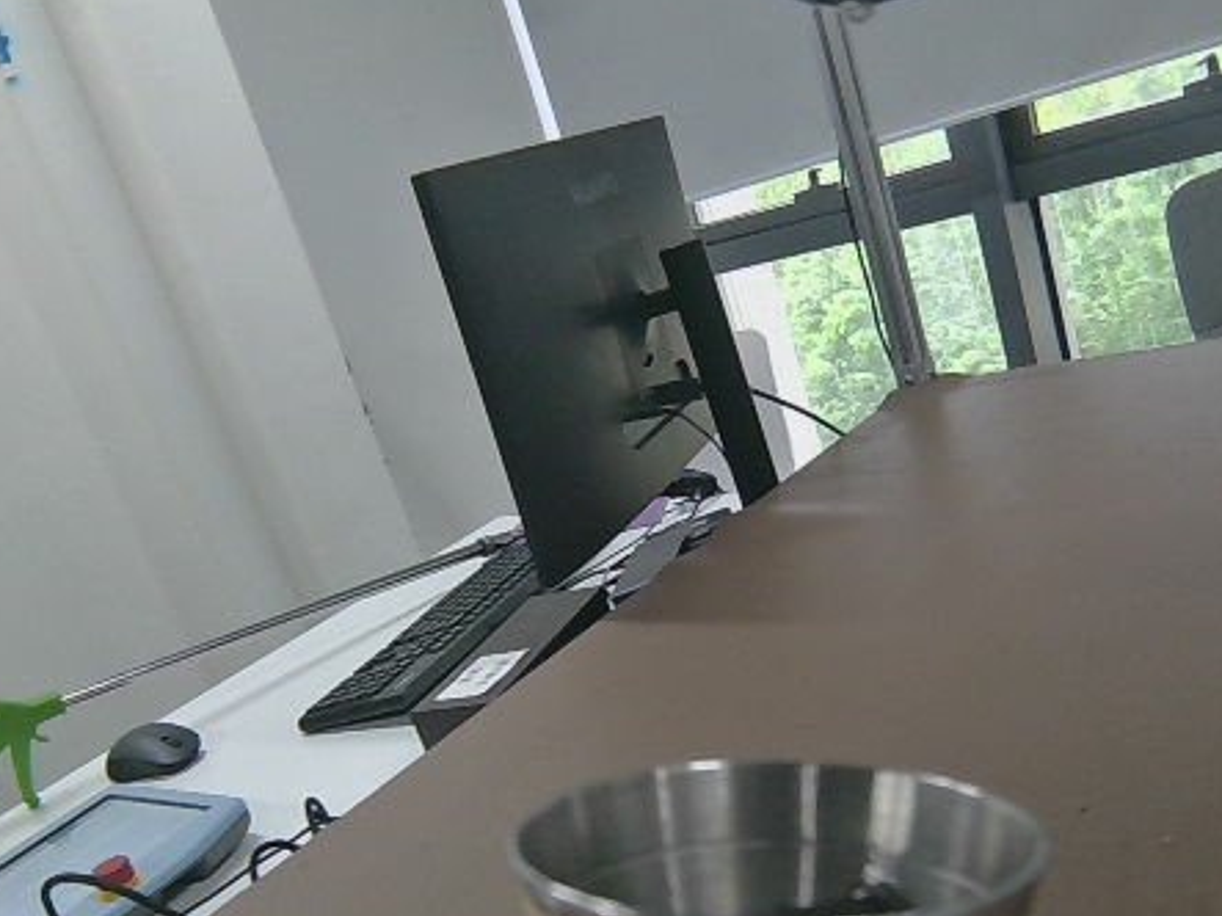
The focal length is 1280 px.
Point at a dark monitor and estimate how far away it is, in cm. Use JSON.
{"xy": [566, 255], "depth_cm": 106.3}
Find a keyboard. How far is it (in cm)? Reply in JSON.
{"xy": [415, 663], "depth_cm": 125.9}
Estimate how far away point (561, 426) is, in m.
1.019
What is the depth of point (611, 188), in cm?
116.3
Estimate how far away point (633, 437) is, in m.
1.138
